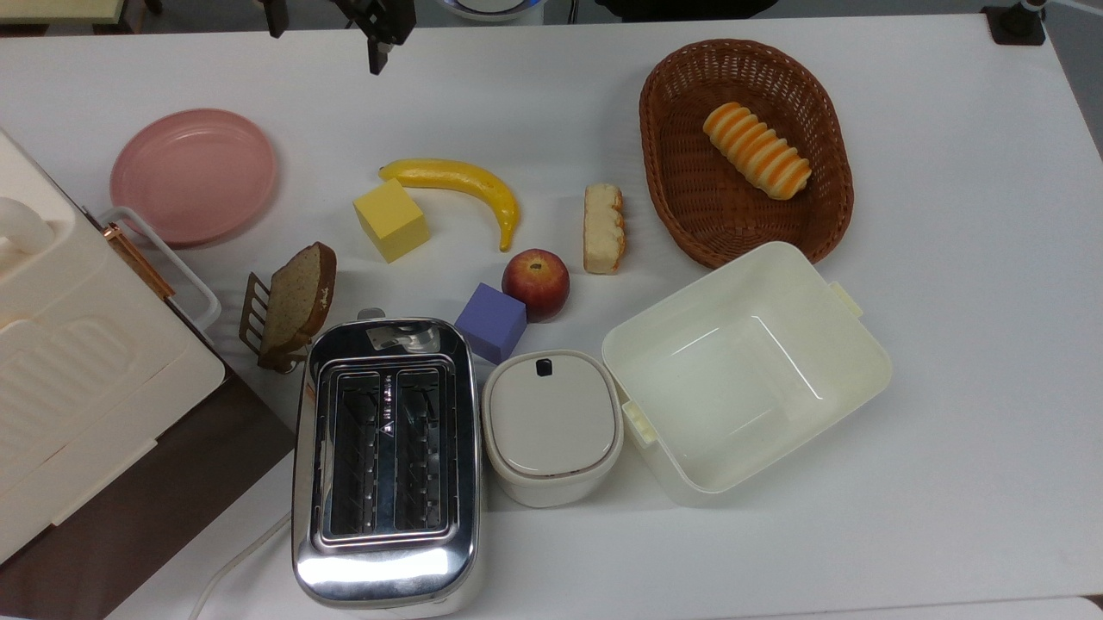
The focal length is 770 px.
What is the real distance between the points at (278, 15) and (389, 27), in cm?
11.5
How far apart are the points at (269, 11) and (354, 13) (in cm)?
9.2
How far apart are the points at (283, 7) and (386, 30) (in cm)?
11.1
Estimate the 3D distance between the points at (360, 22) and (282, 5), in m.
0.09
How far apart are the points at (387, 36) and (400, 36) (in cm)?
1.2
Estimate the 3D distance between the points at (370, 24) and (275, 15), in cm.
9.7
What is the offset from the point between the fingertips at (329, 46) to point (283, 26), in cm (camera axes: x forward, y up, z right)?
-0.2, 1.7, -4.0
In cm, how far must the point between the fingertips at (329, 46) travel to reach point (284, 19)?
4.4
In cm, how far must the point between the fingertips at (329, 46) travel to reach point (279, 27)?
4.4
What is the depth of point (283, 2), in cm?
64.8
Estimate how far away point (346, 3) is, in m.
0.59
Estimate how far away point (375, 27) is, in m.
0.61
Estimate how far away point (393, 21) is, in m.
0.60
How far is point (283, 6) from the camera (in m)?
0.65
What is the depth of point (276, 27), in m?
0.65
